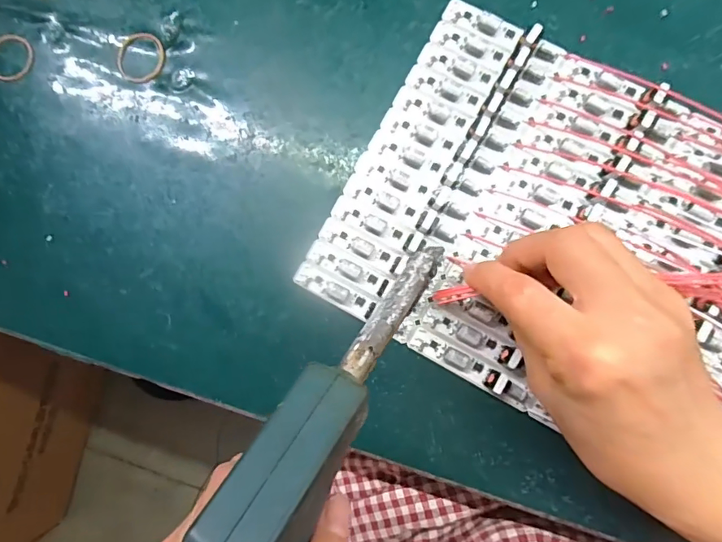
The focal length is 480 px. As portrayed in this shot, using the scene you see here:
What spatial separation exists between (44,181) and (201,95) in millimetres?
114

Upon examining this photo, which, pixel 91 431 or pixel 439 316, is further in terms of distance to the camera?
pixel 91 431

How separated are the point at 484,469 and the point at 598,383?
11.0 centimetres

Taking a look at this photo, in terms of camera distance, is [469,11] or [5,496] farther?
[5,496]

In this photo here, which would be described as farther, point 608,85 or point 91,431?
point 91,431

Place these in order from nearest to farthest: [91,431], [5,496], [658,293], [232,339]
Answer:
[658,293] < [232,339] < [5,496] < [91,431]

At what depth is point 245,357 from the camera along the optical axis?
0.279 meters

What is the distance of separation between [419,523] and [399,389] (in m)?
0.118

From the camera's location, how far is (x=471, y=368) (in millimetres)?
277

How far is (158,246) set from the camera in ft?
0.914

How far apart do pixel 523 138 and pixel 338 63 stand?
0.387ft

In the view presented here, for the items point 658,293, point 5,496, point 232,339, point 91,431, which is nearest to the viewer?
point 658,293

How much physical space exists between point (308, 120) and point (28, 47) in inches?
7.47

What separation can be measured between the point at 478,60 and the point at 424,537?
0.312 metres

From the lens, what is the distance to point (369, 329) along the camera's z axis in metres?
0.208

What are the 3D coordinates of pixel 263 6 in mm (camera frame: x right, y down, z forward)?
(-62, -164, 294)

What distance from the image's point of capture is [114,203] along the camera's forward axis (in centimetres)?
28.4

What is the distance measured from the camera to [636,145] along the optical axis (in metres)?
0.278

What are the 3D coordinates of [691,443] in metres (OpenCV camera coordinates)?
(0.129, 0.069, 0.204)

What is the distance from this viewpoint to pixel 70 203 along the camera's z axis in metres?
0.282

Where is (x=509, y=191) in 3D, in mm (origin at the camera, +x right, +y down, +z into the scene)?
(83, -45, 286)

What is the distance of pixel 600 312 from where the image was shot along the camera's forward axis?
20.4 centimetres

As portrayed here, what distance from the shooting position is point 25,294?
27.6cm
